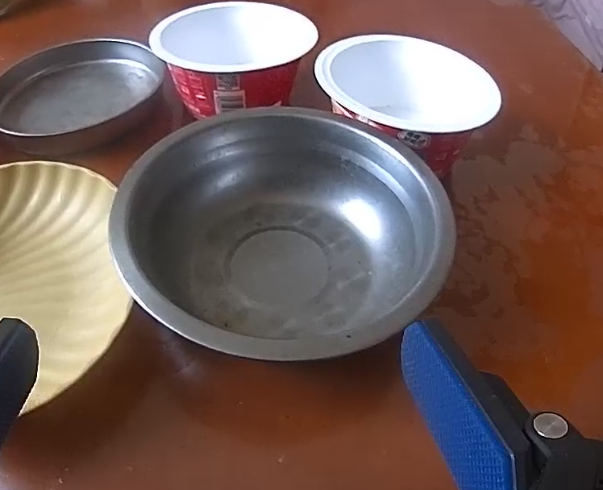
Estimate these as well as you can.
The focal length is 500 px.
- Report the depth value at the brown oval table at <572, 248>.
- ~10.2 inches
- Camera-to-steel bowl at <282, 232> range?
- ~9.9 inches
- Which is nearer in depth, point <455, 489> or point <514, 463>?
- point <514, 463>
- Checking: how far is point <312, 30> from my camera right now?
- ~11.9 inches
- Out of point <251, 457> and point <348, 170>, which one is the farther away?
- point <348, 170>
